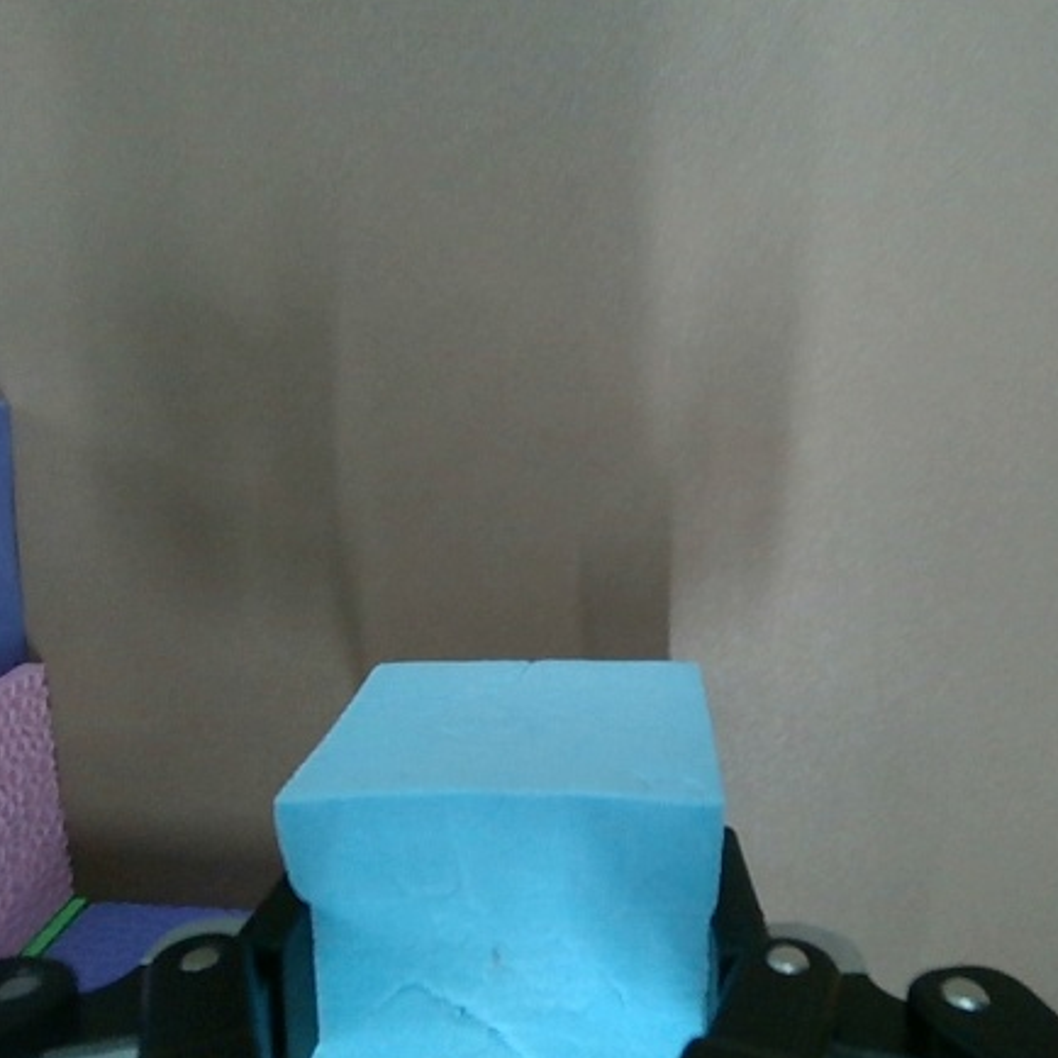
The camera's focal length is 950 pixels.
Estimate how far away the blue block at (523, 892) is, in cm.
13.0
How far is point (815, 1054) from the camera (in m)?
0.09
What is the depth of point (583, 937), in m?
0.13
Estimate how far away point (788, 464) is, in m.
0.20
